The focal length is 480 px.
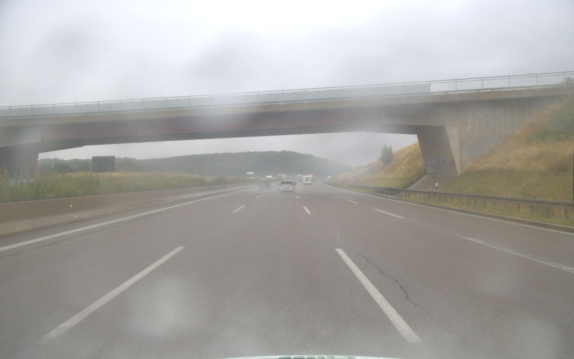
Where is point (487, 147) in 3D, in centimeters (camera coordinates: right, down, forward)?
(1772, -246, 4372)

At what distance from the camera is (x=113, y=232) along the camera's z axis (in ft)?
44.7

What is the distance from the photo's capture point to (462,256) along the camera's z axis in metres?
9.89

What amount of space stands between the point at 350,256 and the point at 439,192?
27423mm

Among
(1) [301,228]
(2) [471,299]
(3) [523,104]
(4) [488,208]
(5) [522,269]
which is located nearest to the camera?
(2) [471,299]

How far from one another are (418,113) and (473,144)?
5540 millimetres

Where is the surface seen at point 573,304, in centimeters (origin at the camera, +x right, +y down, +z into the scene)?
(351, 152, 602)

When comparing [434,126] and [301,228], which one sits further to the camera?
[434,126]

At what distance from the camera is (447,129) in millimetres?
44451

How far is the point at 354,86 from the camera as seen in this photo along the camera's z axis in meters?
44.3

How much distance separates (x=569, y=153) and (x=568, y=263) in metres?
21.9

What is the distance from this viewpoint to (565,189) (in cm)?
2488

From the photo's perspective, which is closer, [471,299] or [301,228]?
[471,299]

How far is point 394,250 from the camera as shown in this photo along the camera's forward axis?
10539 millimetres

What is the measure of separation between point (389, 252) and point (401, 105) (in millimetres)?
36584

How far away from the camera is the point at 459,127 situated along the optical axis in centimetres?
4423

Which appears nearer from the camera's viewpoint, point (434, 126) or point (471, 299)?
point (471, 299)

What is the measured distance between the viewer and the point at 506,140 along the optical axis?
1594 inches

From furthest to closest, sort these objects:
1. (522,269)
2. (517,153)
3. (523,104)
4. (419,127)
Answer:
(419,127) > (523,104) > (517,153) > (522,269)

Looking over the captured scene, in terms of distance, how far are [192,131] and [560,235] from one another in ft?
126

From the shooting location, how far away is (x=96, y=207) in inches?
736

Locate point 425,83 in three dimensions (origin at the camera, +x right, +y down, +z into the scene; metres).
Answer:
(12.03, -8.02, 43.42)

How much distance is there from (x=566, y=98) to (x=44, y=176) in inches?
1662
